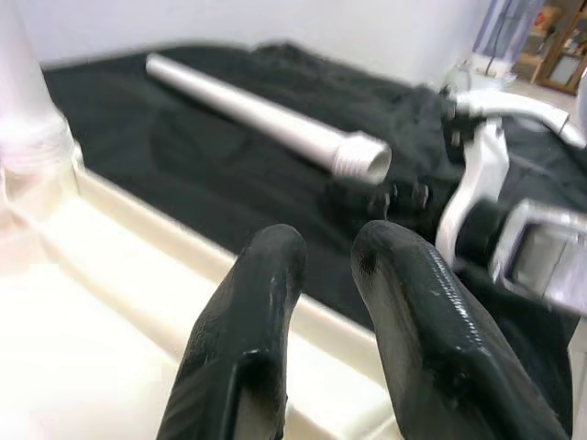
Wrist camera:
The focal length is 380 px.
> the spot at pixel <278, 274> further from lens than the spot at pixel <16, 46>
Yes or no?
no
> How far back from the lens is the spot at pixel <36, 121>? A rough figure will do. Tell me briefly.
Close to 254 millimeters.
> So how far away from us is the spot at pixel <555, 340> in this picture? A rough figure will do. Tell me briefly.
Approximately 262 millimeters.
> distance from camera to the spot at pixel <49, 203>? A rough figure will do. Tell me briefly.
263 millimeters, roughly.
